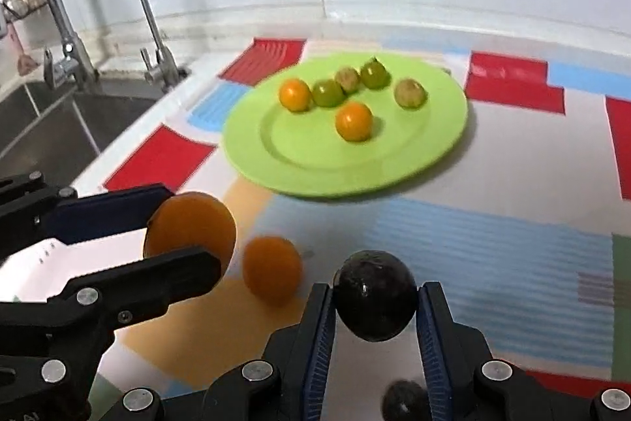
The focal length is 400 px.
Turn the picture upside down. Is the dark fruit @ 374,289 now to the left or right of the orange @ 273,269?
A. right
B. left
B
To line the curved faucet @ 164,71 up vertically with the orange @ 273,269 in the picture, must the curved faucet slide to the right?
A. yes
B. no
A
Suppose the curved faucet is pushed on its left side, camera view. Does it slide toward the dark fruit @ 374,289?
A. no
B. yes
B
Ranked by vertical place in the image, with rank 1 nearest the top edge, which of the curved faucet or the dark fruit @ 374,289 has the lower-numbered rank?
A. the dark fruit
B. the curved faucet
B
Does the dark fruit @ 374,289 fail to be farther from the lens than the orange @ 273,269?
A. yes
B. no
A
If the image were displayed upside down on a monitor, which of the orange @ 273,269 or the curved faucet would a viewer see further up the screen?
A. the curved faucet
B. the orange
B
